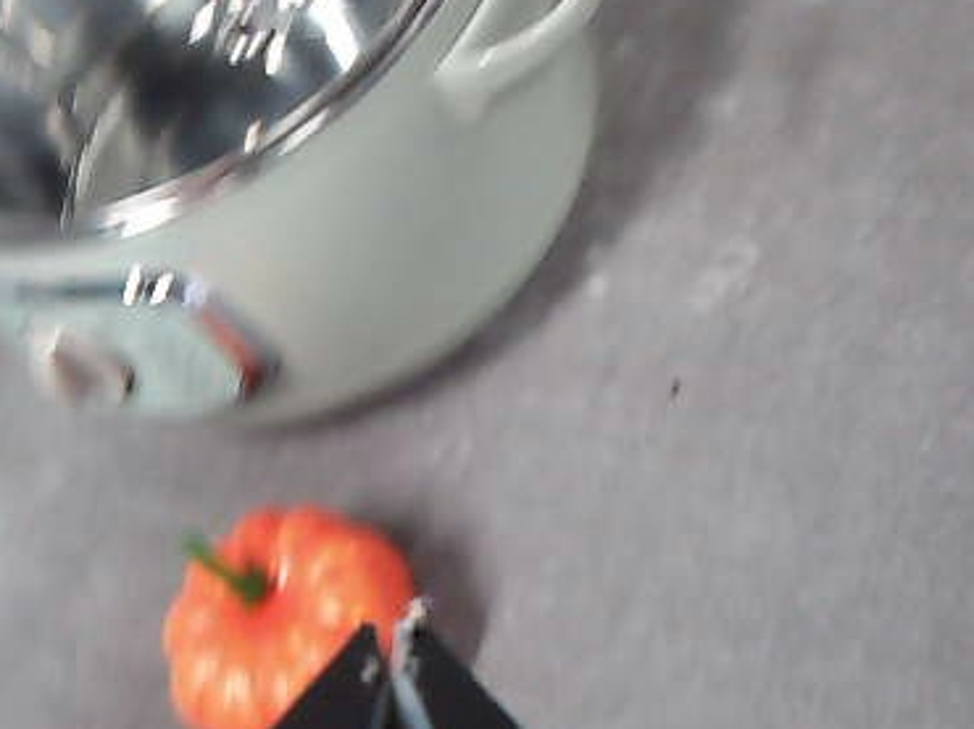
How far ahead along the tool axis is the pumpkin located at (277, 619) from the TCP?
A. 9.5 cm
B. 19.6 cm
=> B
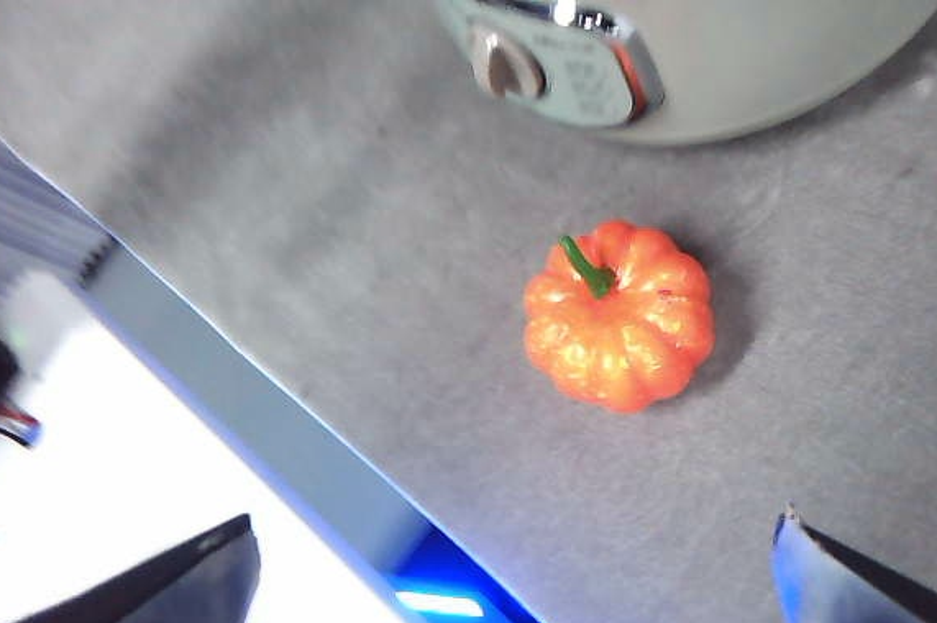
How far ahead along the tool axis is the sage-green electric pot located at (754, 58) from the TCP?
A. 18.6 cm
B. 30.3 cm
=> A
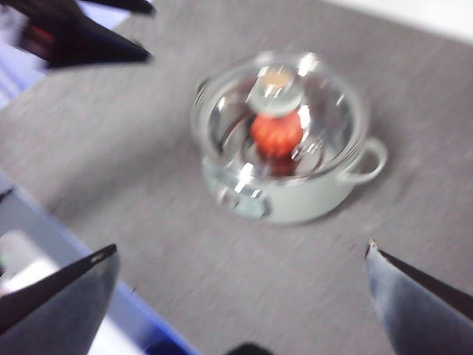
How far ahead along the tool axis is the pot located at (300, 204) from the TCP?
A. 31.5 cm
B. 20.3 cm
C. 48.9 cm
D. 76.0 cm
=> A
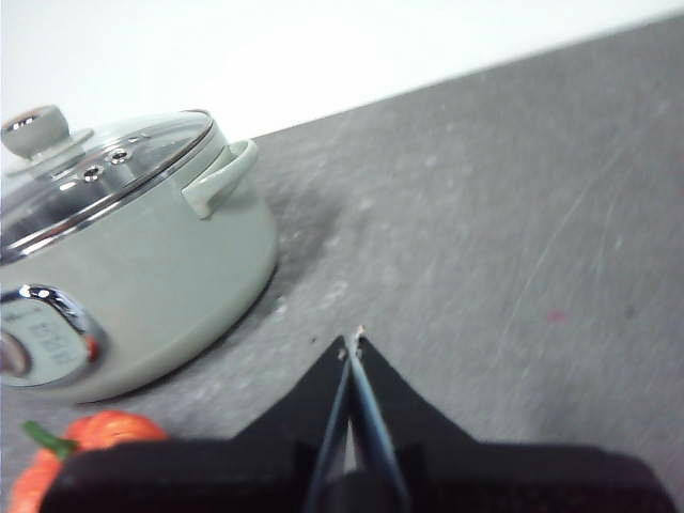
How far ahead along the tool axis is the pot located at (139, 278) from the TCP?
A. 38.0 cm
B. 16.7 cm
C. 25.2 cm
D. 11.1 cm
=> B
